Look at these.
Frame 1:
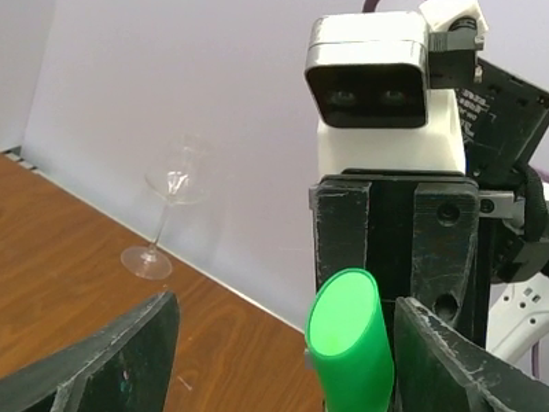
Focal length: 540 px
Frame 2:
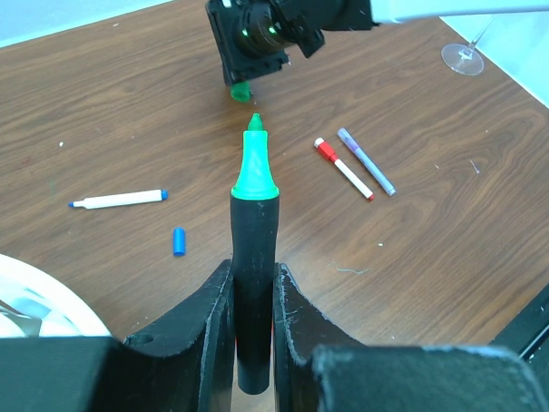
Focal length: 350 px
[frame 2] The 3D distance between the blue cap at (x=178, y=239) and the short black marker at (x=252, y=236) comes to 30.6 cm.
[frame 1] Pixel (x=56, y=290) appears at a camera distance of 72.1 cm.
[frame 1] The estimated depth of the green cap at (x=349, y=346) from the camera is 11.4 cm.
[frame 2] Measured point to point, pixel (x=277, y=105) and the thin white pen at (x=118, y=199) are 26.2 cm apart.
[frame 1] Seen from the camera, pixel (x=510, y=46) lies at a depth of 68.6 cm.
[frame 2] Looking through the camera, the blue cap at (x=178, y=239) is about 40.2 cm away.
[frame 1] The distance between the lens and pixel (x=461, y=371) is 9.0 cm.
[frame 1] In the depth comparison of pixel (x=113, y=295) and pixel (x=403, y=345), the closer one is pixel (x=403, y=345).
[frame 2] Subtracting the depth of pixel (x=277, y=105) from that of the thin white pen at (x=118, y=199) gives -11.1 cm.
